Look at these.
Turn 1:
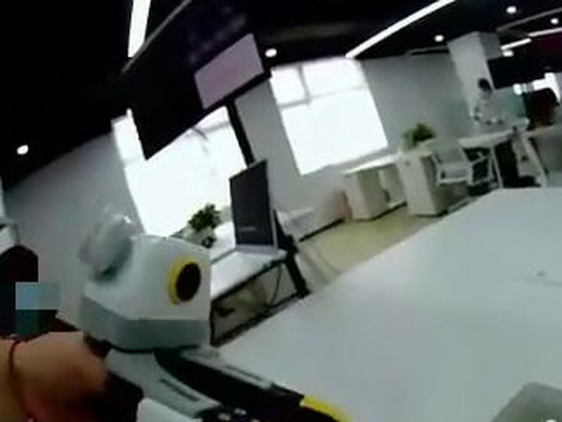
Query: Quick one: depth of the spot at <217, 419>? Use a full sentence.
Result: The spot at <217, 419> has a depth from the camera of 0.13 meters.
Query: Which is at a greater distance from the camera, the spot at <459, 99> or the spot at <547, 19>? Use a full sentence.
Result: Looking at the spot at <459, 99> and the spot at <547, 19>, the one further back is the spot at <459, 99>.
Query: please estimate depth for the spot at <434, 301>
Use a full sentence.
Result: Relative to the camera, the spot at <434, 301> sits at a depth of 0.57 meters.
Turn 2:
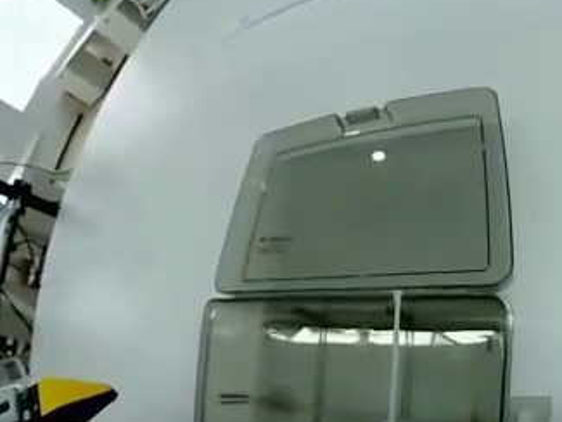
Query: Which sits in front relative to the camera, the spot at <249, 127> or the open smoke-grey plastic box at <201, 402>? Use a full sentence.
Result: In the comparison between the spot at <249, 127> and the open smoke-grey plastic box at <201, 402>, the closer to the camera is the open smoke-grey plastic box at <201, 402>.
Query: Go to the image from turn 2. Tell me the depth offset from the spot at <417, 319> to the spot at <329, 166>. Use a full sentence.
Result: The depth offset of the spot at <329, 166> relative to the spot at <417, 319> is 0.06 meters.
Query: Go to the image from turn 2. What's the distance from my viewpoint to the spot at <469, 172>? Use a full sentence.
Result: The spot at <469, 172> appears at a camera distance of 0.16 meters.
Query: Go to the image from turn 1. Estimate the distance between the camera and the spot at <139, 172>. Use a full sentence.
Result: Seen from the camera, the spot at <139, 172> lies at a depth of 4.87 meters.
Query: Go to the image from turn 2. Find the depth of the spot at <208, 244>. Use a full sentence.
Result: The spot at <208, 244> lies at roughly 0.30 meters from the camera.
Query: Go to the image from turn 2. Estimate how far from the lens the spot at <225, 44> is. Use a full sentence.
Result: The image puts the spot at <225, 44> at a depth of 0.48 meters.
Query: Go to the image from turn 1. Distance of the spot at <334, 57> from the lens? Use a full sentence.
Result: Looking through the camera, the spot at <334, 57> is about 5.73 meters away.
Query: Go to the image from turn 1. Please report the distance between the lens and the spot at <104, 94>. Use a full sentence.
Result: The depth of the spot at <104, 94> is 4.44 meters.
